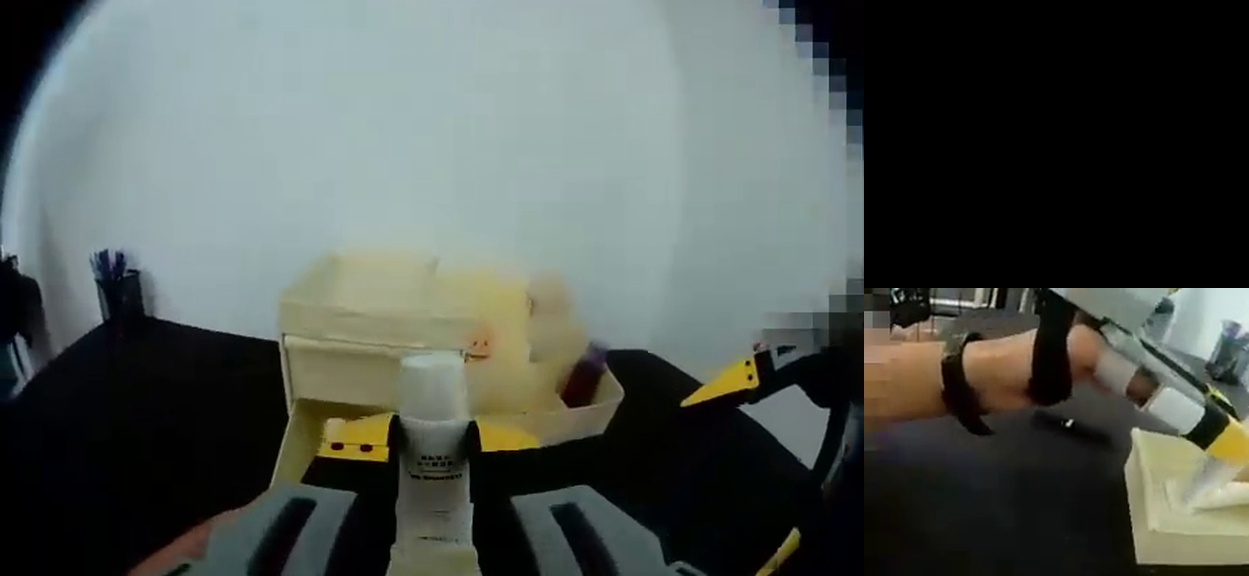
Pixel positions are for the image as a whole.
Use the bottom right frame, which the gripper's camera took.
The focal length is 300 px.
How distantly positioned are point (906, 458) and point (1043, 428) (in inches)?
6.60

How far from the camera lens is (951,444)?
0.328 m

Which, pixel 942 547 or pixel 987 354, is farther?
pixel 942 547

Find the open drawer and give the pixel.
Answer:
[1192, 529]

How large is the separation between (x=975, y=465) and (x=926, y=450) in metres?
0.062

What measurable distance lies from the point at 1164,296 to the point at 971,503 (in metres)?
0.231

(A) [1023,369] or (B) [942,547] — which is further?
(B) [942,547]

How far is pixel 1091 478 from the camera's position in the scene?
32.1cm

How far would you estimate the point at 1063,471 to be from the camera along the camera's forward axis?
32.3cm

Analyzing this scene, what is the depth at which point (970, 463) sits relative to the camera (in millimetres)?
312

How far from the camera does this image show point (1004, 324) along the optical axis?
0.617 meters

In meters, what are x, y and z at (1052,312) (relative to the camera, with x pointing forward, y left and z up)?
(0.160, 0.006, 0.065)

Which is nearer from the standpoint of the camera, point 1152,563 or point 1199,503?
point 1199,503

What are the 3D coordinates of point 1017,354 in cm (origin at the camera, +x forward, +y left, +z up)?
(17.8, 2.5, 4.5)

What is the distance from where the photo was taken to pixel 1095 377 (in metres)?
0.167

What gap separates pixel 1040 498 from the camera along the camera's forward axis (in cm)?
29.0

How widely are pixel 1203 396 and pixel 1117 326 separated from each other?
0.209ft

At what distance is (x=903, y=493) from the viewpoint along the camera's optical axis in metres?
0.268
